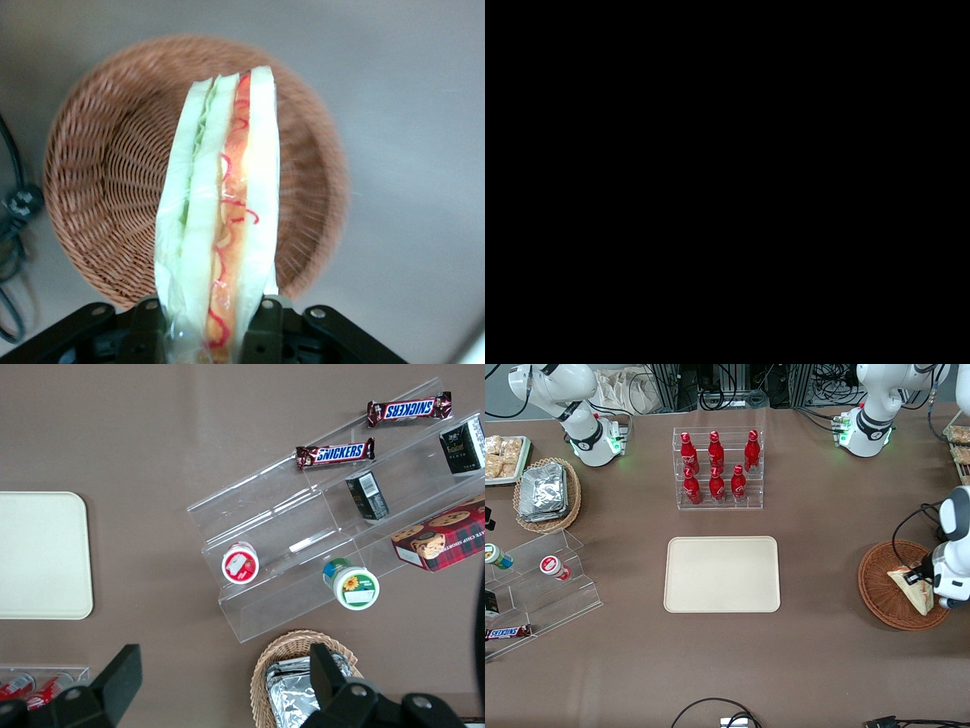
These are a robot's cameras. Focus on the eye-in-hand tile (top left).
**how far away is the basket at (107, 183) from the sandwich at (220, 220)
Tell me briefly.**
Close to 24.8 centimetres.

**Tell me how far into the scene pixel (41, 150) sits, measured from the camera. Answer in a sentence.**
The depth is 33.1 centimetres.

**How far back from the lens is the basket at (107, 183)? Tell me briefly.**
Around 31.8 centimetres.

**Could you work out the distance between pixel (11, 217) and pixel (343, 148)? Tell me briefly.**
About 38.1 centimetres, straight-line.

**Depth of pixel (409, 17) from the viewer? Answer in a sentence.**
I'd estimate 28.7 centimetres.

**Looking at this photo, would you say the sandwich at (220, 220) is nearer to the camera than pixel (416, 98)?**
Yes.

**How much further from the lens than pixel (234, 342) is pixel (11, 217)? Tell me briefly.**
Close to 23.3 centimetres.

